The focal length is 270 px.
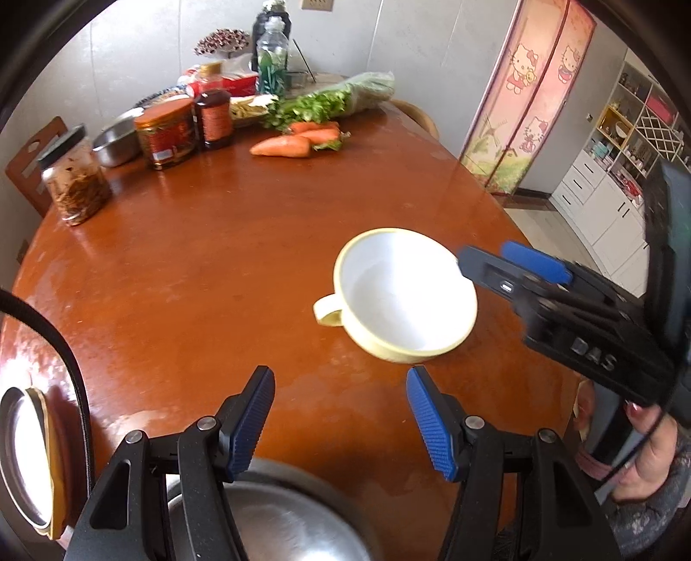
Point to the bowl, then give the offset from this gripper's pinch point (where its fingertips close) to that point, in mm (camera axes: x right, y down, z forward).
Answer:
(402, 294), offset (54, -42, 104)

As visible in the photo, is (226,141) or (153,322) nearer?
(153,322)

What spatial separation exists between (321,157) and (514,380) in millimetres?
379

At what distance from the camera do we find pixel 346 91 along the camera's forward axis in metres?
0.390

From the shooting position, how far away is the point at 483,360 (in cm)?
21.6

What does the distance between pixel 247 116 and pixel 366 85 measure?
284 mm

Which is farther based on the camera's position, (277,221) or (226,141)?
(226,141)

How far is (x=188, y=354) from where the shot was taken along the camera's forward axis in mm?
183

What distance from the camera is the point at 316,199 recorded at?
0.976 ft

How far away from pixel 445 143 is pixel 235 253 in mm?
1602

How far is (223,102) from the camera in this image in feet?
0.932

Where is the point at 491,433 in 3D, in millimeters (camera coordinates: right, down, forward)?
(47, 42, 68)

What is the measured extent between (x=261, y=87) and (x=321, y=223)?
0.455m

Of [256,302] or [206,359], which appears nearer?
[206,359]

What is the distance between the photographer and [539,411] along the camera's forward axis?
0.636ft

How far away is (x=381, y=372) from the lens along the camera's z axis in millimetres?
200

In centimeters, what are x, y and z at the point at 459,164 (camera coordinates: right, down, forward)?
(22.3, -26.4, 42.5)

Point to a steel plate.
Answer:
[277, 518]

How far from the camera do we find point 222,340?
0.194 m
